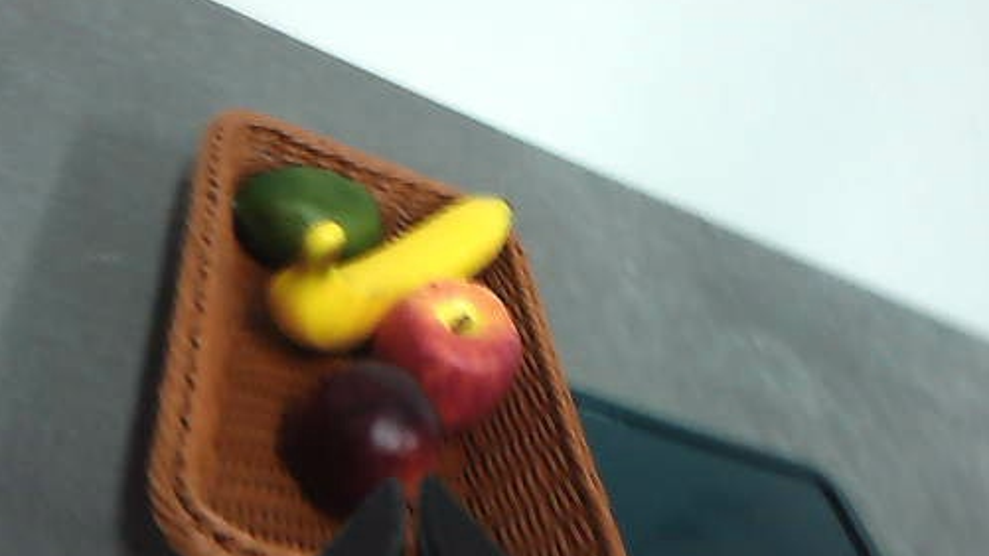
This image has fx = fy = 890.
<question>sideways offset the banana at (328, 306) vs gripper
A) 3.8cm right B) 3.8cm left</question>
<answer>B) 3.8cm left</answer>
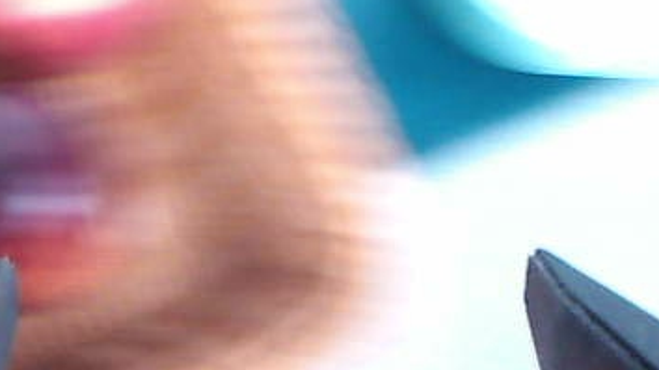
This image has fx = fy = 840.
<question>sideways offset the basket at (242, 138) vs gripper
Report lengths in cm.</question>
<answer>1.1cm left</answer>
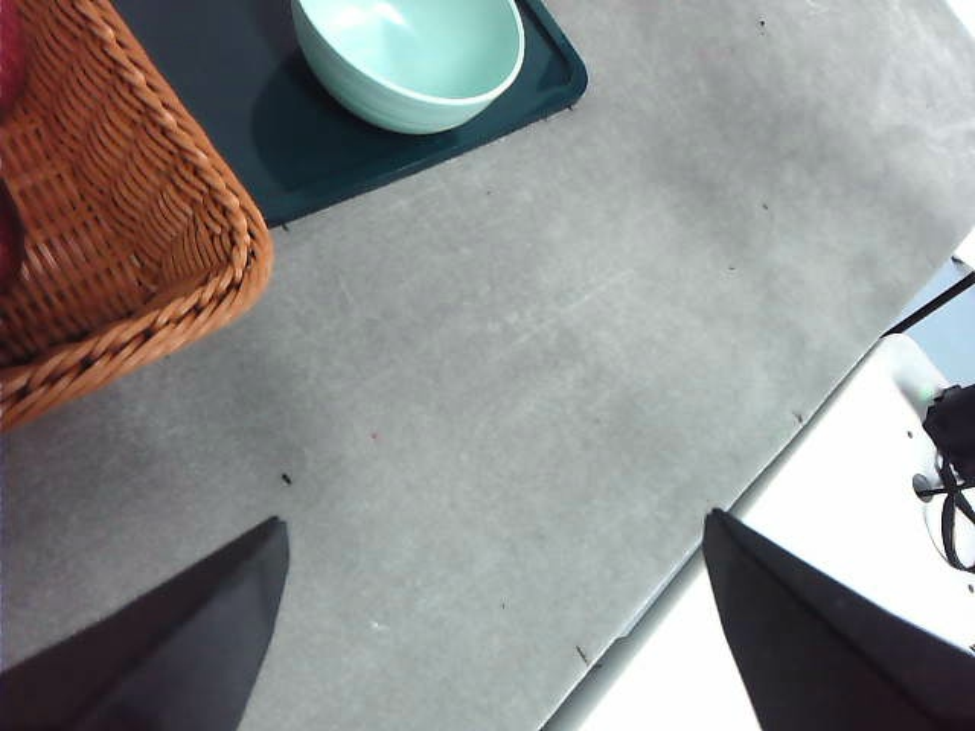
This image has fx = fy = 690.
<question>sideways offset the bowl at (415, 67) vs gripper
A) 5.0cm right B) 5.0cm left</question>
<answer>B) 5.0cm left</answer>
